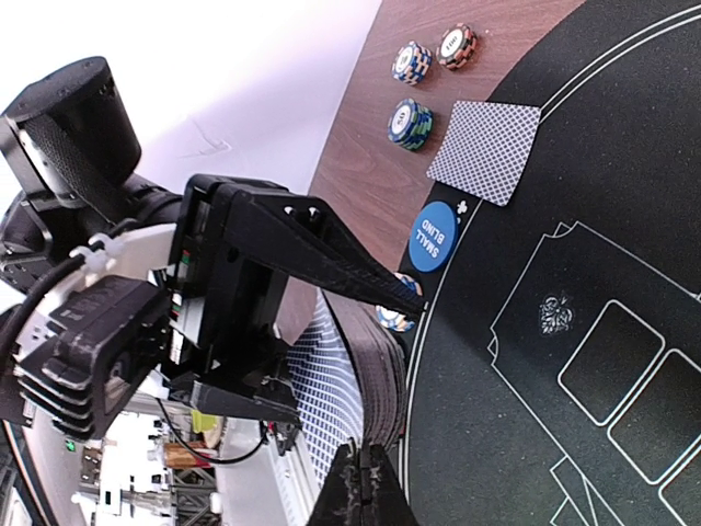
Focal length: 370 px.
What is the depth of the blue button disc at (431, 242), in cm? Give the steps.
Actual size ≈ 4.9 cm
Edge pixels: (424, 272), (442, 202)
Size in pixels = √((442 - 424)² + (272 - 202)²) = 72 px
Distance = focal length × actual size / size in pixels = 370 × 4.9 / 72 = 25.2 cm
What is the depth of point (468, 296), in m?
0.212
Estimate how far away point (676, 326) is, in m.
0.104
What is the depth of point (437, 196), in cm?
25.6
